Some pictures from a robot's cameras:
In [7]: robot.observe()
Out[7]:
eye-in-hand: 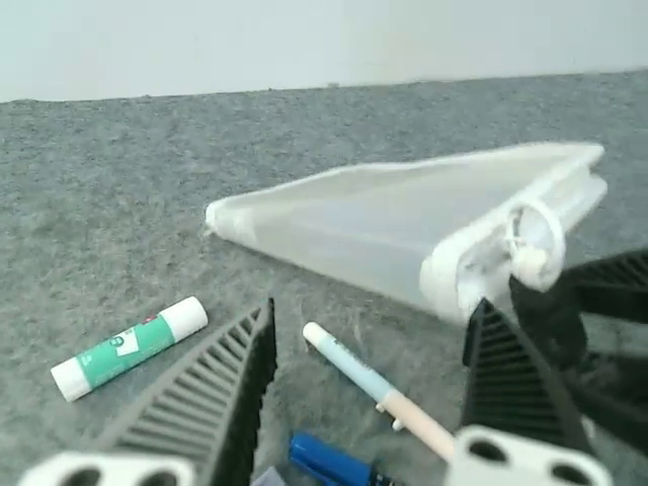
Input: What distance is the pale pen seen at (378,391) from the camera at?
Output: 25.5 cm from the camera.
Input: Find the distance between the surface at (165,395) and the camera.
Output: Roughly 9.1 cm from the viewpoint.
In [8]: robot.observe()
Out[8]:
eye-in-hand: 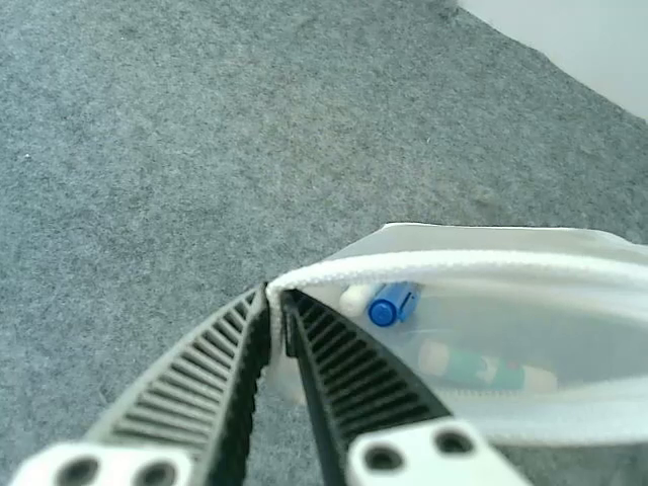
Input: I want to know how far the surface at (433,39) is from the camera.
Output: Close to 40.1 cm.
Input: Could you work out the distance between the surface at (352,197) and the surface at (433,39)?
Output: 17.9 cm or so.
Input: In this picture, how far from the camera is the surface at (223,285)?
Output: Maybe 29.2 cm.
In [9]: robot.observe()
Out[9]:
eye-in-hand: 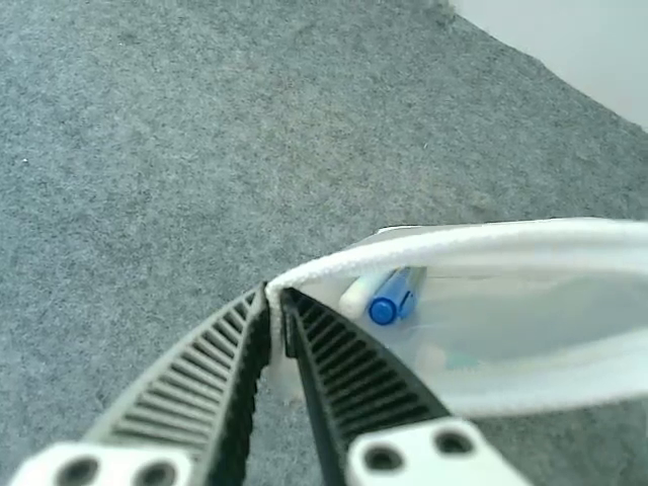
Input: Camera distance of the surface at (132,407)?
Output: Depth: 8.9 cm.
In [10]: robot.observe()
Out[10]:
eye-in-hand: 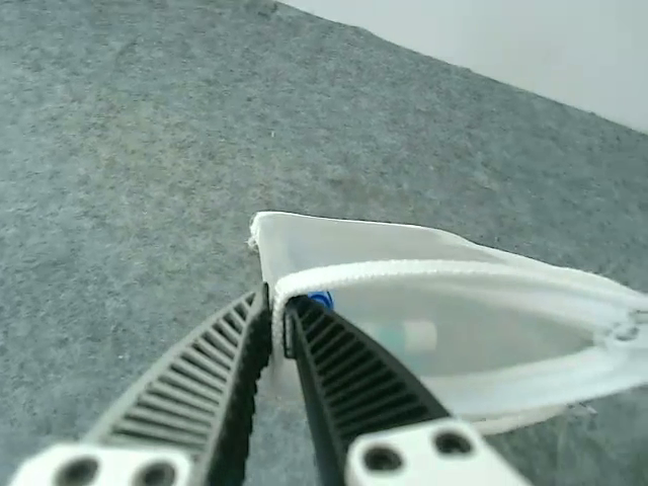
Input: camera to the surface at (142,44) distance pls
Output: Close to 38.7 cm.
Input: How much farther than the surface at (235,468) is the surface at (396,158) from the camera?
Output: By about 27.5 cm.
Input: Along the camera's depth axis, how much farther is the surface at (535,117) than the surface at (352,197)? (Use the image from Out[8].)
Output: by 5.1 cm
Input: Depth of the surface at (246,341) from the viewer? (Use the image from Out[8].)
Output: Close to 11.2 cm.
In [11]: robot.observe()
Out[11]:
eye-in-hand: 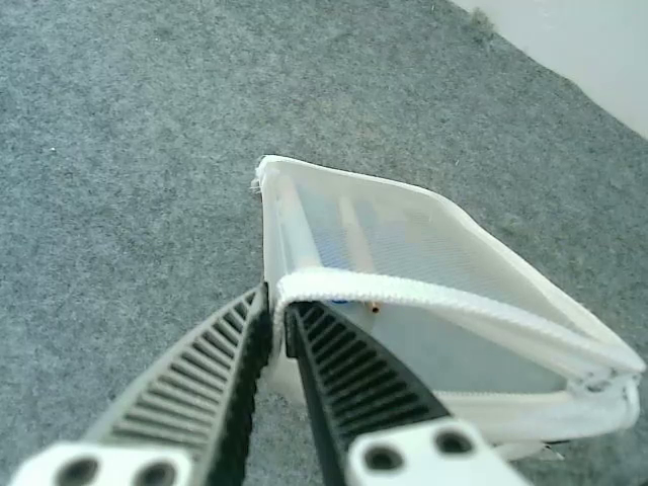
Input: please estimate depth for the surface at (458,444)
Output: Somewhere near 7.7 cm.
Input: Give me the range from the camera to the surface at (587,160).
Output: Depth: 37.5 cm.
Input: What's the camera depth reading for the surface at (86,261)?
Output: Close to 28.2 cm.
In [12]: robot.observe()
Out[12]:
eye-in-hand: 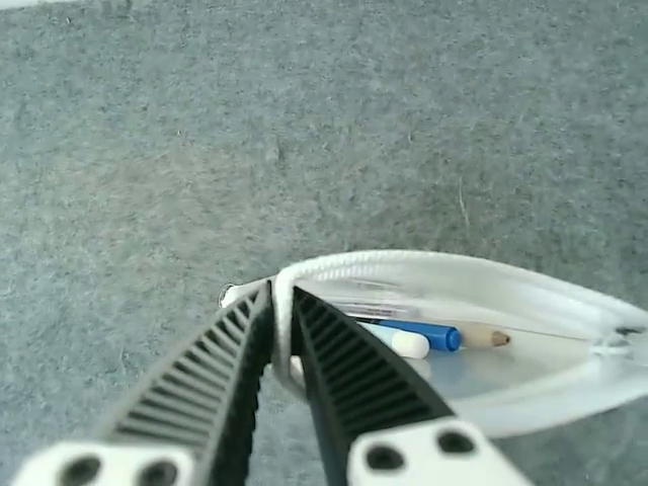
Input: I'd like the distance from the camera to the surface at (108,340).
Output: Estimated at 33.9 cm.
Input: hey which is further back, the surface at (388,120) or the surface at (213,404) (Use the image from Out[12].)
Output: Farther: the surface at (388,120)
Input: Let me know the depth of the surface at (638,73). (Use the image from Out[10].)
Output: About 38.8 cm.
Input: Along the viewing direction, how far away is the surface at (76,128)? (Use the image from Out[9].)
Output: About 32.9 cm from the camera.
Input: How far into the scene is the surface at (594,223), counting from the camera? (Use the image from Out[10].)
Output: It's about 37.8 cm away.
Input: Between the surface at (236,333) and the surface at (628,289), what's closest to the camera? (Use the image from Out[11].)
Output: It's the surface at (236,333).
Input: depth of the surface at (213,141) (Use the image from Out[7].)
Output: Roughly 41.5 cm.
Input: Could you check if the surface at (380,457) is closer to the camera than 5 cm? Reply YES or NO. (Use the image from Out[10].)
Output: NO
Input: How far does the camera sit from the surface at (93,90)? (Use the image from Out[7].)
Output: Around 43.2 cm.
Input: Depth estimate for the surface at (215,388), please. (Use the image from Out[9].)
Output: The depth is 9.5 cm.
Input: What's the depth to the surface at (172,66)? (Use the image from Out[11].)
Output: It's about 35.5 cm away.
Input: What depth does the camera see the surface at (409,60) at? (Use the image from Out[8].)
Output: It's 38.8 cm away.
